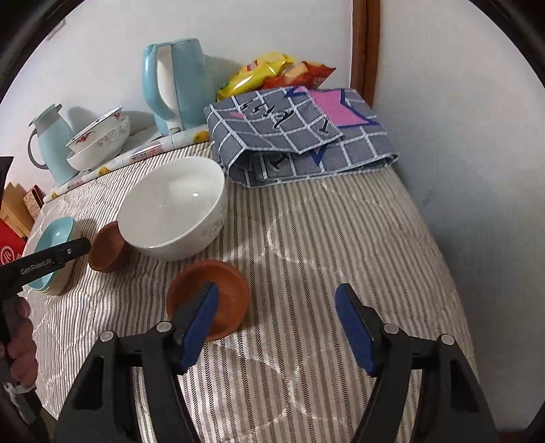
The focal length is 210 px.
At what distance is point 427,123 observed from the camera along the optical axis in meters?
0.275

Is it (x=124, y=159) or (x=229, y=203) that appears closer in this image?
(x=229, y=203)

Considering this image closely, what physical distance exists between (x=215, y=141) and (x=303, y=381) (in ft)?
0.938

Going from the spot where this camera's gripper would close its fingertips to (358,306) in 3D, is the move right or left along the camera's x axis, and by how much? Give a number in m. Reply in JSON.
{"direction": "right", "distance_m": 0.035}

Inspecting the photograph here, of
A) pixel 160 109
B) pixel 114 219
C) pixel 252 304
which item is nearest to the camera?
pixel 252 304

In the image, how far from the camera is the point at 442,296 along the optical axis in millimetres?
165

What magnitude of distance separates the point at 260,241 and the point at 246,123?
6.77 inches

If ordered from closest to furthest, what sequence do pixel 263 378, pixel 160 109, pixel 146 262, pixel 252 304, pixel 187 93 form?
pixel 263 378 < pixel 252 304 < pixel 146 262 < pixel 160 109 < pixel 187 93

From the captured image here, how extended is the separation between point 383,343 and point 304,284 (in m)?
0.127

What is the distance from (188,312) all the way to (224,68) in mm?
531

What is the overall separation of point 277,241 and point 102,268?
0.205 metres

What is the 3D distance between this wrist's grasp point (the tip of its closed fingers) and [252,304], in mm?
62

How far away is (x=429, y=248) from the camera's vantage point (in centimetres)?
20.0

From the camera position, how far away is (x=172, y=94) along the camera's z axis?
0.286 metres

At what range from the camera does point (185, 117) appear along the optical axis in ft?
1.074

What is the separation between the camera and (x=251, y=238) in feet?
0.723

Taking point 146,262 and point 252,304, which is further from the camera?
point 146,262

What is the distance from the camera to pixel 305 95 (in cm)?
27.6

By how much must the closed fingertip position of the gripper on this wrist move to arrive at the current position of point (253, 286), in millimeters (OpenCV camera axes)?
(-23, 14, 60)

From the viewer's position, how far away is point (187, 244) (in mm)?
165

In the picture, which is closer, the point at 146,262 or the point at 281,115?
the point at 146,262

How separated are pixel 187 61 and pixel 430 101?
447 mm

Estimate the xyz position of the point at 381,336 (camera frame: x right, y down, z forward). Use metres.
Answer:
(0.039, 0.039, 0.065)

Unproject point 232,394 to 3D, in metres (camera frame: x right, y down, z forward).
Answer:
(-0.037, 0.135, 0.132)

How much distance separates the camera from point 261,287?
0.189 m

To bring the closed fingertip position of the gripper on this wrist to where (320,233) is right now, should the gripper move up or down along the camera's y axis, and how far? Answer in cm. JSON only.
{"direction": "up", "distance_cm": 3.4}

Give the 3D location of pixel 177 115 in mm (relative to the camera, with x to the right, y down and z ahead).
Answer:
(-186, -217, 313)
